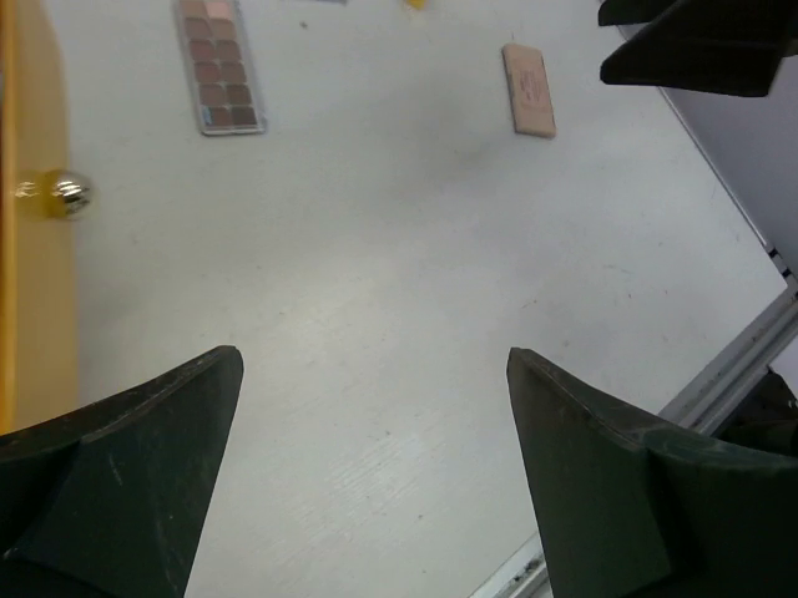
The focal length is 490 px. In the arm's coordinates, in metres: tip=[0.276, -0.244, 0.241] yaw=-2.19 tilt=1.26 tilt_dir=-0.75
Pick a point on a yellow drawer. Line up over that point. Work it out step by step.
Yellow drawer: at (38, 302)
Spot straight below the gripper: (271, 427)
Gap right in the image ≈ -0.111 m
Gap up in the image ≈ 0.028 m
Image right, in the arm's axes = (cos(yaw), sin(yaw)) = (cos(-2.19), sin(-2.19)) = (-0.580, -0.814)
Image up, in the arm's axes = (-sin(yaw), cos(yaw)) = (0.814, -0.580)
Move = gap right * image right + gap up * image up = -0.111 * (-0.580, -0.814) + 0.028 * (0.814, -0.580) = (0.087, 0.074) m
Goal = tip + move = (0.276, -0.244) + (0.087, 0.074) = (0.363, -0.170) m
Length of the move = sqrt(0.087^2 + 0.074^2) = 0.114 m
Lined up before the move (within 0.02 m)? 0.114 >= 0.02, so no
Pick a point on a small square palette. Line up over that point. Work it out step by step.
Small square palette: at (215, 44)
Spot straight below the gripper: (271, 427)
Gap right in the image ≈ -0.076 m
Gap up in the image ≈ 0.313 m
Image right, in the arm's axes = (cos(yaw), sin(yaw)) = (cos(-2.19), sin(-2.19)) = (-0.580, -0.814)
Image up, in the arm's axes = (-sin(yaw), cos(yaw)) = (0.814, -0.580)
Move = gap right * image right + gap up * image up = -0.076 * (-0.580, -0.814) + 0.313 * (0.814, -0.580) = (0.299, -0.120) m
Goal = tip + move = (0.276, -0.244) + (0.299, -0.120) = (0.575, -0.364) m
Length of the move = sqrt(0.299^2 + (-0.120)^2) = 0.322 m
Lined up before the move (within 0.02 m)? 0.322 >= 0.02, so no
